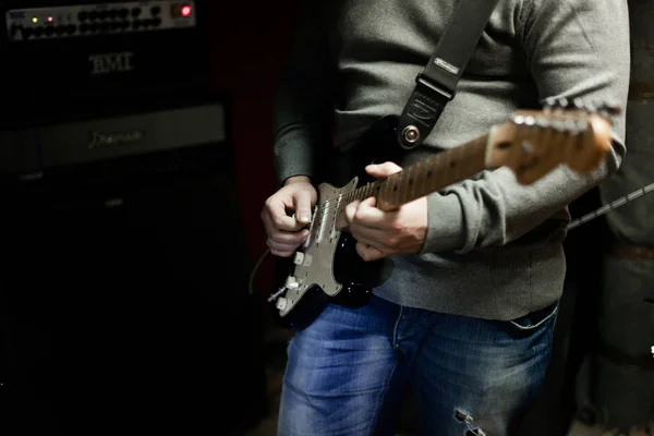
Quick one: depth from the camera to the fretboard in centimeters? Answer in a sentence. The image puts the fretboard at a depth of 177 cm.
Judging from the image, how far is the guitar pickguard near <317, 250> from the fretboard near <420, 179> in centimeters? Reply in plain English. Straight-line distance, the guitar pickguard near <317, 250> to the fretboard near <420, 179>: 42 cm.
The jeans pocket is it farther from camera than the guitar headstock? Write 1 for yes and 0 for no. 1
